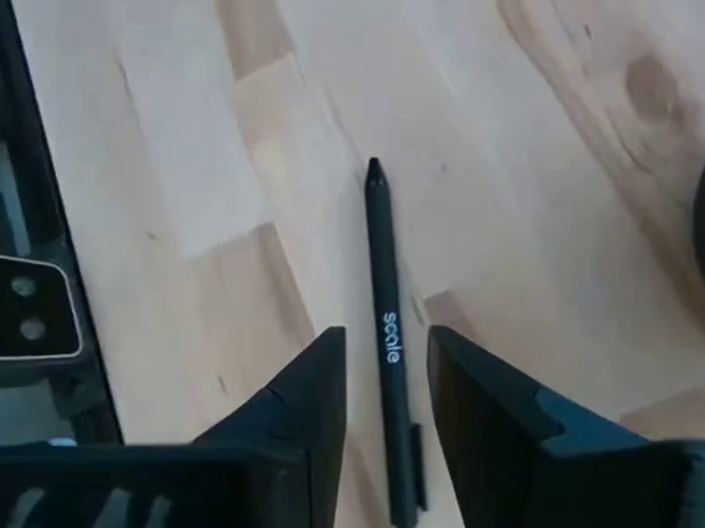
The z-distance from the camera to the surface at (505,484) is 67 mm.
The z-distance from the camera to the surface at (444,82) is 197 mm.
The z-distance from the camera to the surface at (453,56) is 198 mm.
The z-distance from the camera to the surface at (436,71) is 198 mm.
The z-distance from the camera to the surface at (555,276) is 170 mm.
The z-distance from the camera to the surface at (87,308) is 215 mm.
